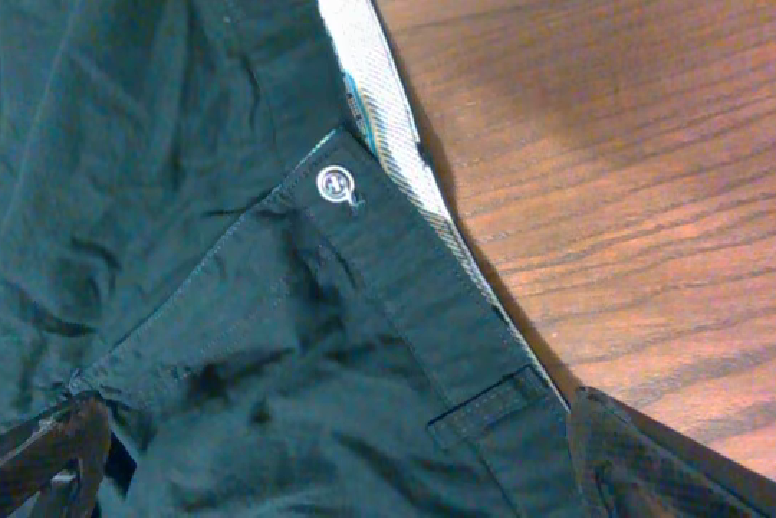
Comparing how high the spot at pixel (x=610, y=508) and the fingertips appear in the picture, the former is lower.
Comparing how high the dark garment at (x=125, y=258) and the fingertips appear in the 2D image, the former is higher.
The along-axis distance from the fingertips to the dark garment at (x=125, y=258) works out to 16.3 cm.
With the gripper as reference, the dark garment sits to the left.
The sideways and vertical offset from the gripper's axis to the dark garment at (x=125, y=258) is 11.7 cm left and 3.7 cm down.
